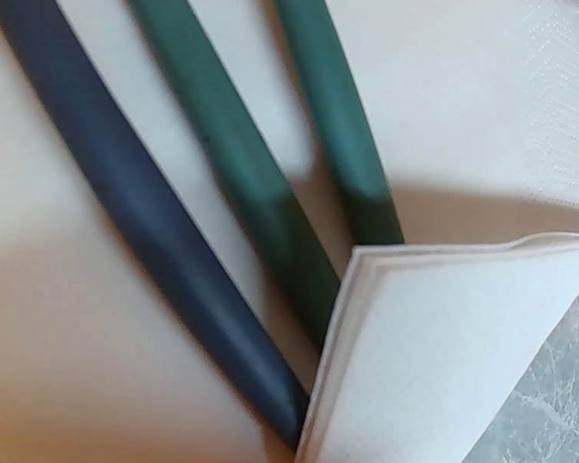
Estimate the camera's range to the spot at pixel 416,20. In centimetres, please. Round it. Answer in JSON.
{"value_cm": 9}
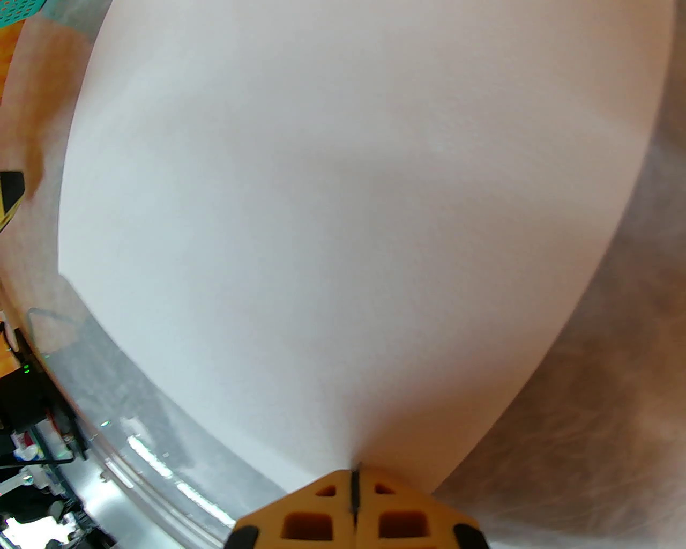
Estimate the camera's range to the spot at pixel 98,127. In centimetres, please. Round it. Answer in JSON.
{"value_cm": 11}
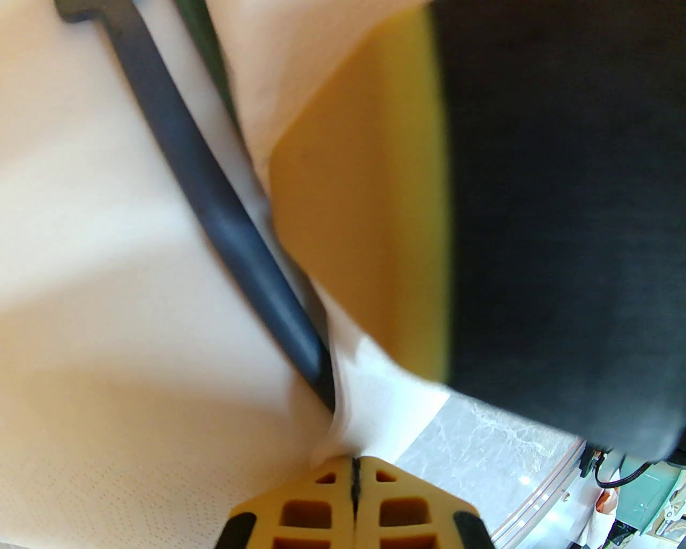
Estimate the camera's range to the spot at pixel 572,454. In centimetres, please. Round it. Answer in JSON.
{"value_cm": 22}
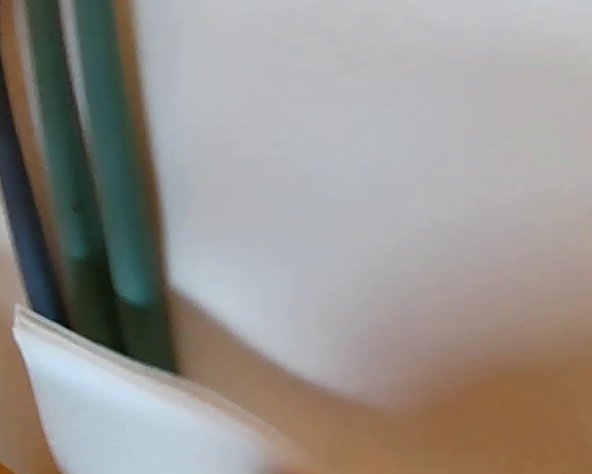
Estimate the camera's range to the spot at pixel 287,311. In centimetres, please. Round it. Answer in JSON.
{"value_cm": 10}
